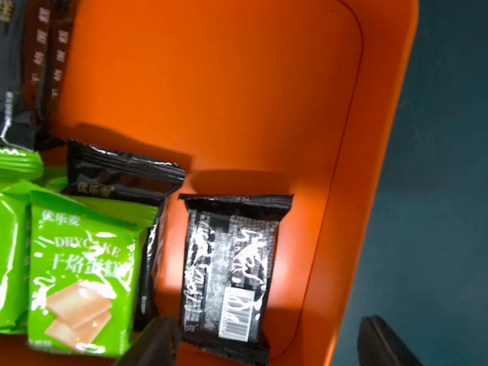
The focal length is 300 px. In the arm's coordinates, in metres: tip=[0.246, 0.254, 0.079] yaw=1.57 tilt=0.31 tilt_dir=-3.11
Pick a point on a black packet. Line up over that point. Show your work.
Black packet: pixel (231, 236)
Where the gripper would land: (257, 261)
Error right in the image: about -0.012 m
Error up in the image: about 0.012 m
Image right, in the arm's axes = (cos(yaw), sin(yaw)) = (cos(1.57), sin(1.57)) = (0.001, 1.000)
Image up, in the arm's axes = (-sin(yaw), cos(yaw)) = (-1.000, 0.001)
Move = error right * image right + error up * image up = -0.012 * (0.001, 1.000) + 0.012 * (-1.000, 0.001) = (-0.012, -0.012) m
New position = tip + move = (0.246, 0.254) + (-0.012, -0.012) = (0.234, 0.242) m
Length of the move = sqrt((-0.012)^2 + (-0.012)^2) = 0.017 m
Lined up already (within 0.02 m)? 0.017 < 0.02, so yes
